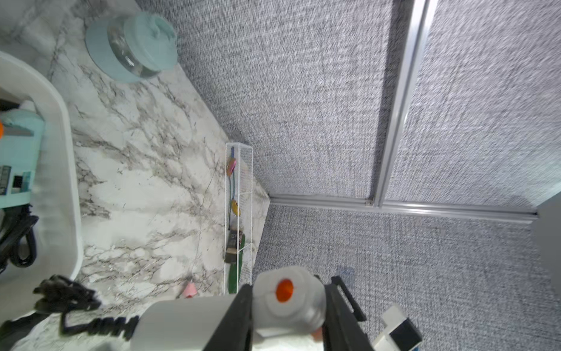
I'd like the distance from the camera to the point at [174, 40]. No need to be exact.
31 centimetres
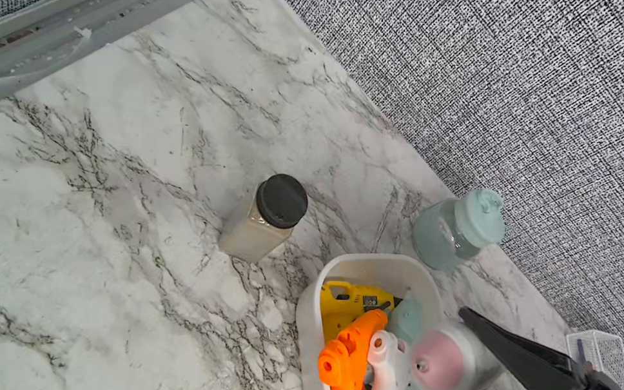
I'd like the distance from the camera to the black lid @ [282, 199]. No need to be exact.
37 centimetres
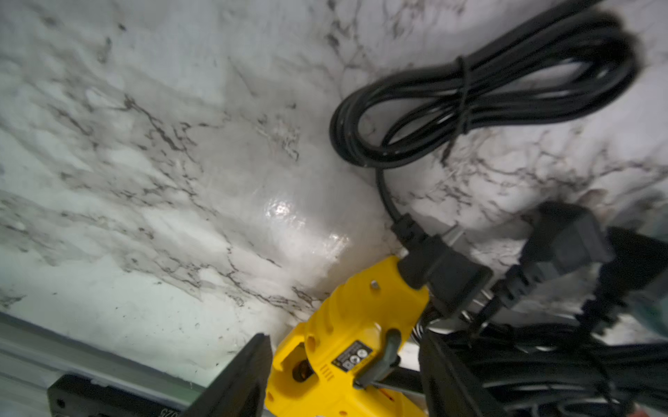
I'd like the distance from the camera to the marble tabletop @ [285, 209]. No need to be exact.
11 centimetres
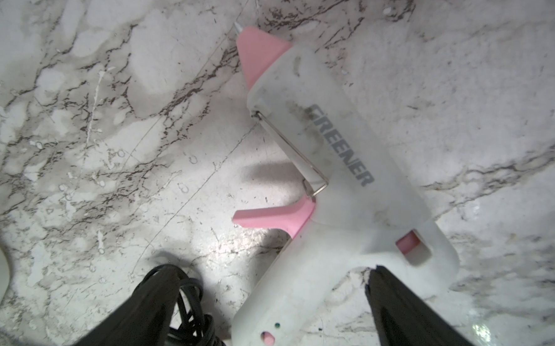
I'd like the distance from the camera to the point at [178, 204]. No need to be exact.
16 centimetres
